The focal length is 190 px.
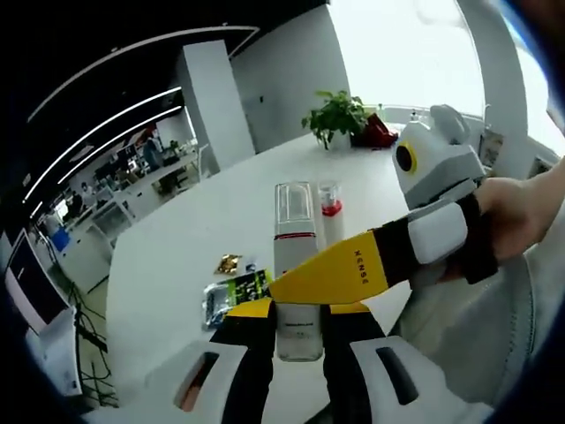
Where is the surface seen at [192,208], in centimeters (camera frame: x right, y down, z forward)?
(-43.7, -1.9, 80.0)

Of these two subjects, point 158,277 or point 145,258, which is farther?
point 145,258

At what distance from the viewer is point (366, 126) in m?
0.916

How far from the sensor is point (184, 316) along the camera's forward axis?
32.0 centimetres

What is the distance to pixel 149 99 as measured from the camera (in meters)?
3.064

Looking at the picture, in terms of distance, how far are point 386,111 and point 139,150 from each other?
4.975m

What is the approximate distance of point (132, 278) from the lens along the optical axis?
45.1cm

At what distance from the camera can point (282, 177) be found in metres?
0.834

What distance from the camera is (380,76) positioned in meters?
1.618

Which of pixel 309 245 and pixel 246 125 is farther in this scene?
pixel 246 125

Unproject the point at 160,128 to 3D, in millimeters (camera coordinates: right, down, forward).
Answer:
(-3216, -2129, 3629)

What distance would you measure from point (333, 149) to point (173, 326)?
1.065 metres

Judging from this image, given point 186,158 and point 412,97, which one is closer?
point 412,97

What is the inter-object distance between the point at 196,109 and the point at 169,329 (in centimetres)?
297.3

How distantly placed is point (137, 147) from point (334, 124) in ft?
15.273

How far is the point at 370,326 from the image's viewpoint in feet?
0.218

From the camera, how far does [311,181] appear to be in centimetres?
72.9

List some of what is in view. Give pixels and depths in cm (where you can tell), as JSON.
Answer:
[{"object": "potted plant", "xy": [340, 113], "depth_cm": 84.8}, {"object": "clear bottle", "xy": [296, 231]}]
